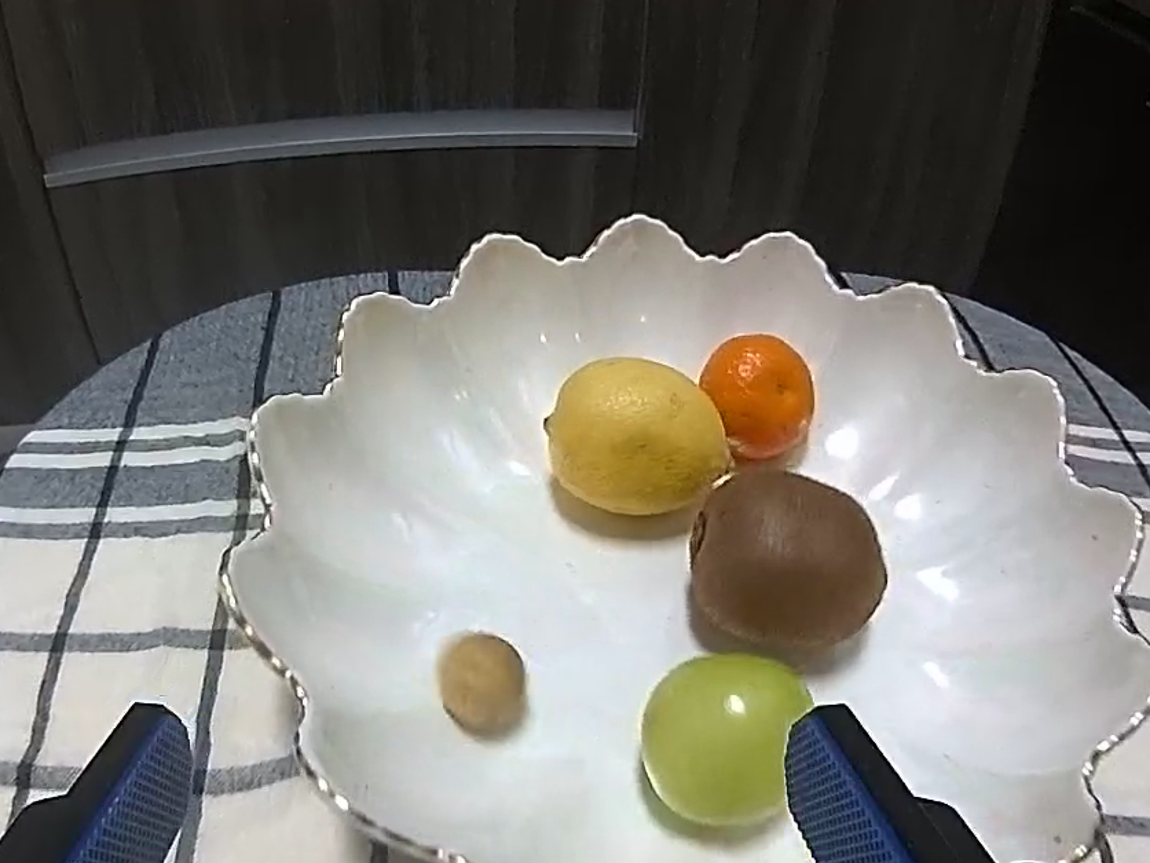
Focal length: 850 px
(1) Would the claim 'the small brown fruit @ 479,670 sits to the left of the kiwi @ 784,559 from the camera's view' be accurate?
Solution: Yes
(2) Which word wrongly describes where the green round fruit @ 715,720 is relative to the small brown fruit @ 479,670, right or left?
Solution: Left
